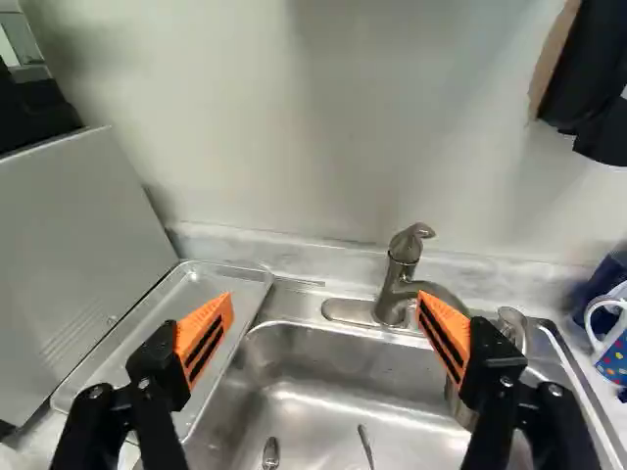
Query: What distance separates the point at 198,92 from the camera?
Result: Around 37.7 cm.
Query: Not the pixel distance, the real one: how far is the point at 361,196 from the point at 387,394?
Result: Around 41.4 cm.
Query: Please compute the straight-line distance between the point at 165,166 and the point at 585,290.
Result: Around 82.3 cm.
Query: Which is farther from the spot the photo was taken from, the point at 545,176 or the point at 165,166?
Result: The point at 165,166.
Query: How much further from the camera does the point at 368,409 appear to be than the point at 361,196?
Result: Around 6.9 cm.
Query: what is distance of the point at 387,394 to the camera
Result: Around 49.1 cm.
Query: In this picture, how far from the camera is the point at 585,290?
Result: Around 39.4 cm.
